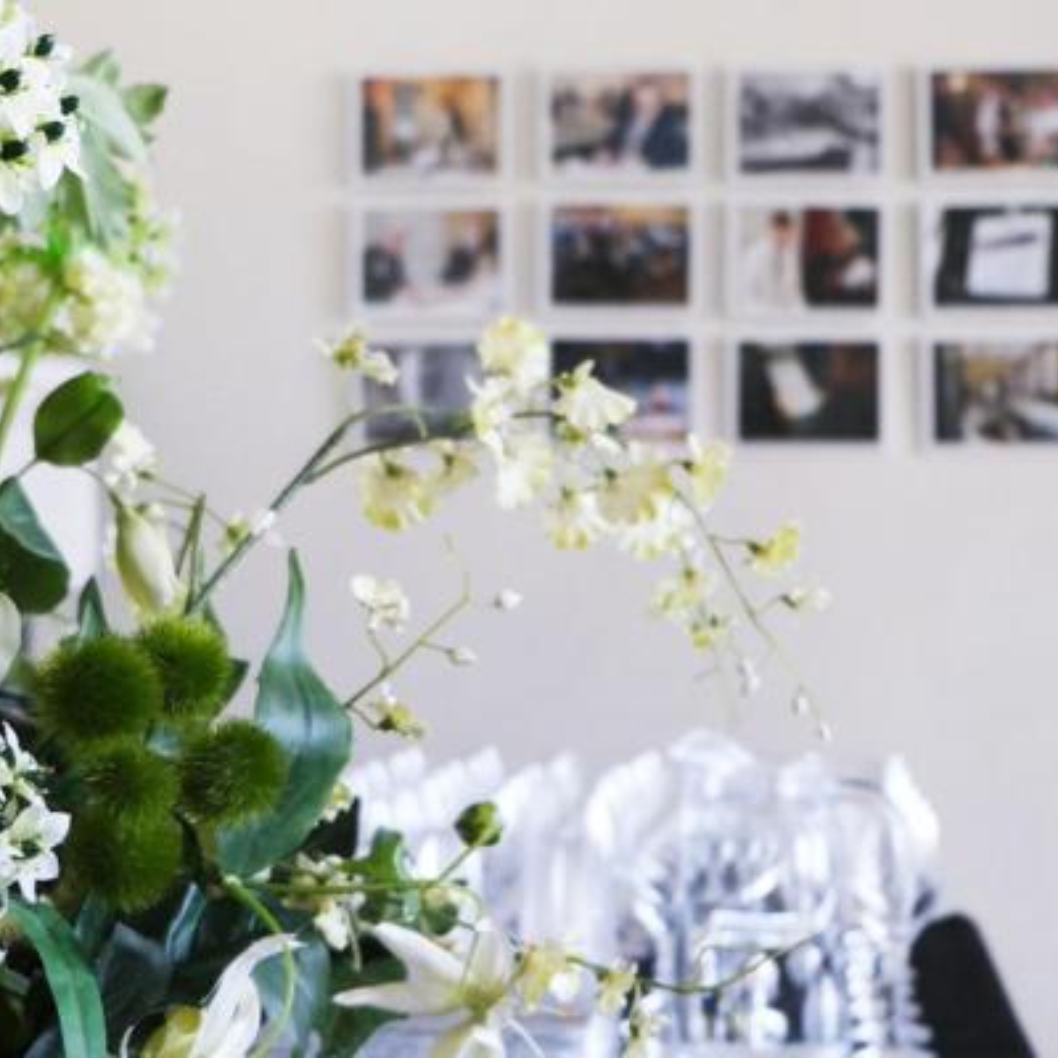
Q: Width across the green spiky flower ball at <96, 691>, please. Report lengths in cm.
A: 2.7 cm
